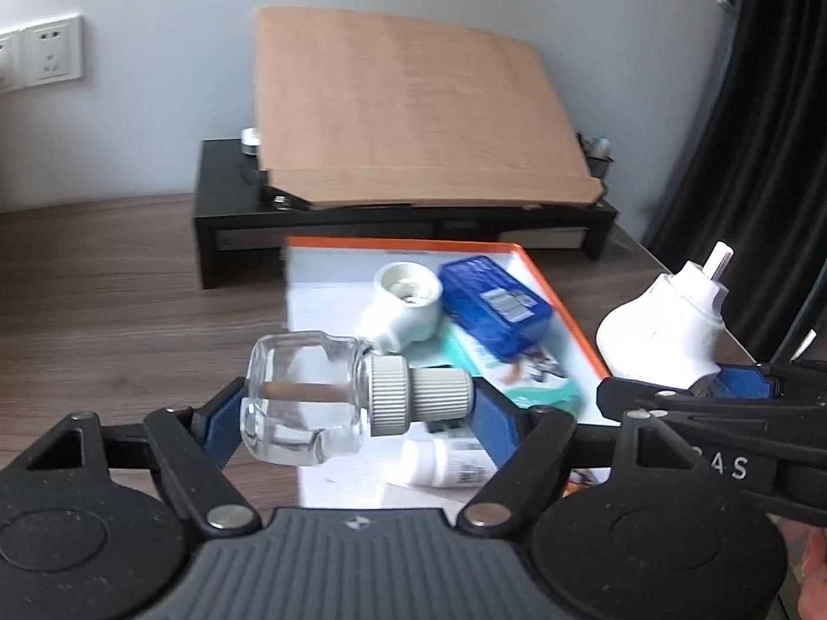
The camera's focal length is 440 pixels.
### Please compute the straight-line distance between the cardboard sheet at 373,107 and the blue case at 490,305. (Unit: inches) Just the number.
9.4

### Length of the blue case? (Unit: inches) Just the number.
3.9

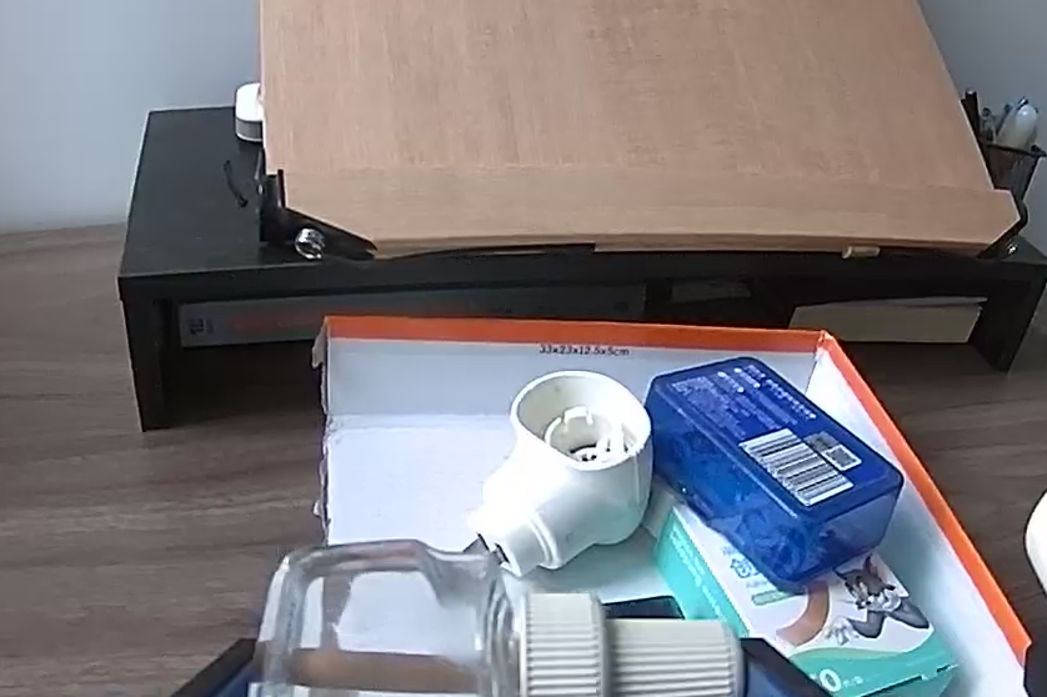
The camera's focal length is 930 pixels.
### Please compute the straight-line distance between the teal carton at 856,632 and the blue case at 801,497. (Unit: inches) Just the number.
2.0

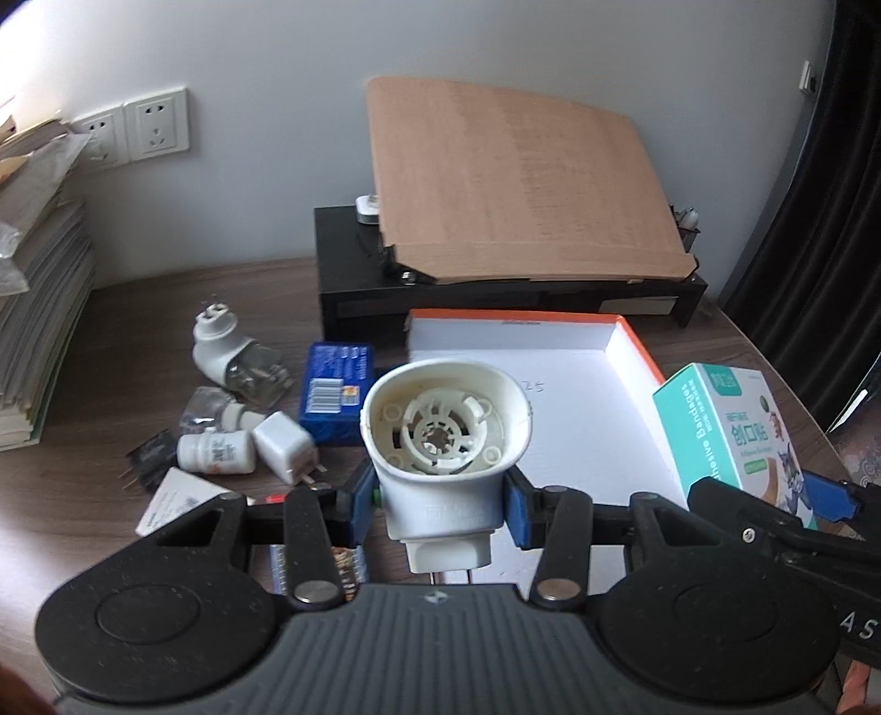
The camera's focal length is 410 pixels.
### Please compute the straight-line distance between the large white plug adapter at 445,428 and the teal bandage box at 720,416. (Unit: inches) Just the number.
4.4

